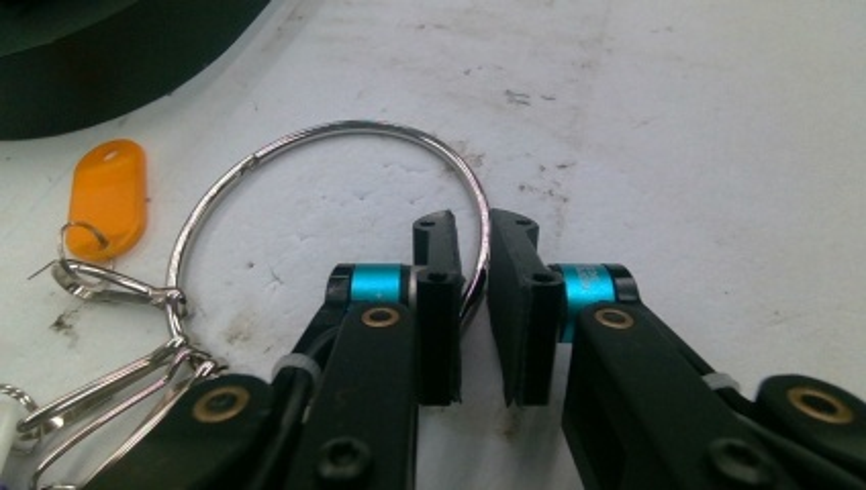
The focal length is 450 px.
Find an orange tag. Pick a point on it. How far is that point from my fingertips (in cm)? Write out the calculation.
Where the fingertips would meet: at (470, 274), depth ≈ 11.4 cm
Orange tag: at (105, 199), depth ≈ 13.5 cm
Forward = object depth - fingertip depth = 13.5 - 11.4 = 2.1 cm
Right of the fingertips ≈ -11.0 cm
Down from the fingertips ≈ -2.2 cm
Distance = √(forward² + right² + down²) = √(2.1² + (-11.0)² + (-2.2)²) = 11.4 cm
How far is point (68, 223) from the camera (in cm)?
13.0
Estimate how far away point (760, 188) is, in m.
0.118
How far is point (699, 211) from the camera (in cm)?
11.6
